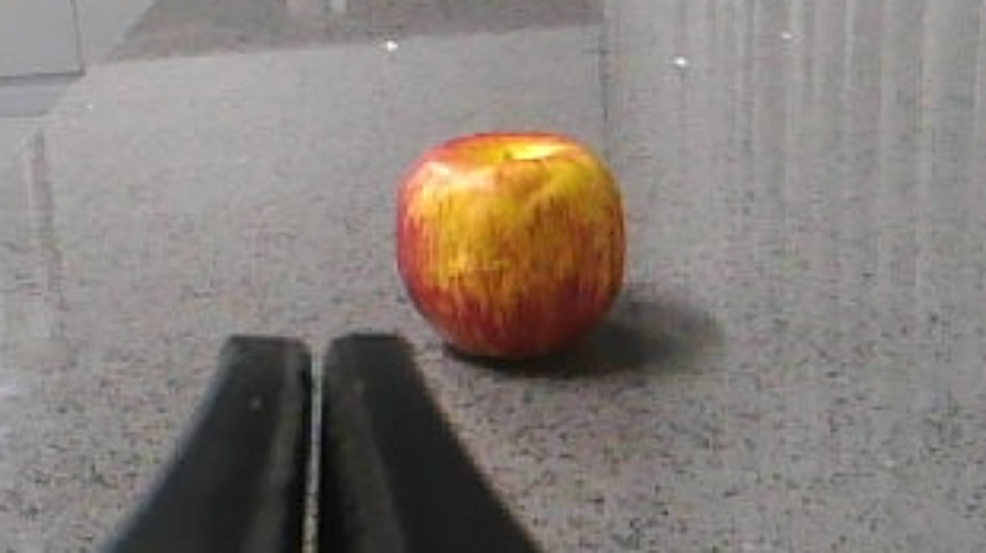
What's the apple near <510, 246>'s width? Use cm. Roughly 6.9 centimetres.
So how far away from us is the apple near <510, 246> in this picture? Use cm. Looks like 46.6 centimetres.
